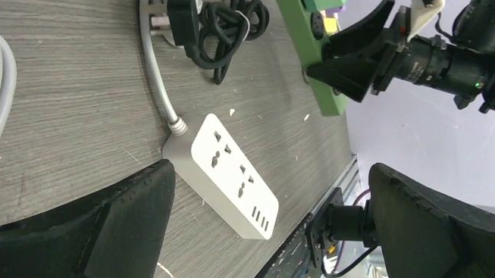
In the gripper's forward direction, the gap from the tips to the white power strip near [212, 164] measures 7.2 cm.
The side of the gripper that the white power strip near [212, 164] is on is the left.
